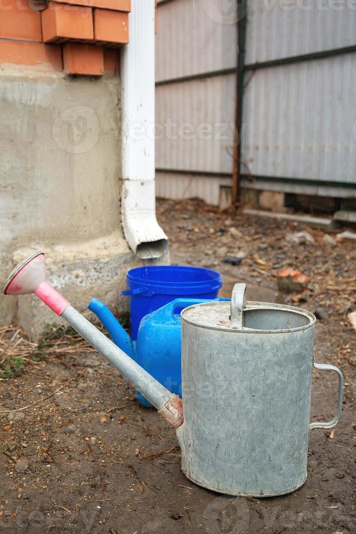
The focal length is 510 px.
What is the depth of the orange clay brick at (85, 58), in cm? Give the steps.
Endpoints: (62, 59), (104, 60)
Actual span ≈ 22.2 cm
Span in the image = √((104 - 62)² + (60 - 59)²) = 42 px
Depth = focal length × actual span / span in the image = 510 × 22.2 / 42 = 269.6 cm
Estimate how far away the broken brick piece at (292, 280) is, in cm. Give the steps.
Endpoints: (277, 280), (308, 280)
Actual span ≈ 25.7 cm
Span in the image = 308 - 277 = 31 px
Depth = focal length × actual span / span in the image = 510 × 25.7 / 31 = 422.8 cm
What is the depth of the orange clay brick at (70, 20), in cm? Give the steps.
Endpoints: (41, 22), (93, 22)
Actual span ≈ 26.3 cm
Span in the image = 93 - 41 = 52 px
Depth = focal length × actual span / span in the image = 510 × 26.3 / 52 = 257.9 cm
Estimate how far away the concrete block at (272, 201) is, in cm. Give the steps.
Endpoints: (258, 201), (284, 201)
Actual span ≈ 34.8 cm
Span in the image = 284 - 258 = 26 px
Depth = focal length × actual span / span in the image = 510 × 34.8 / 26 = 682.6 cm
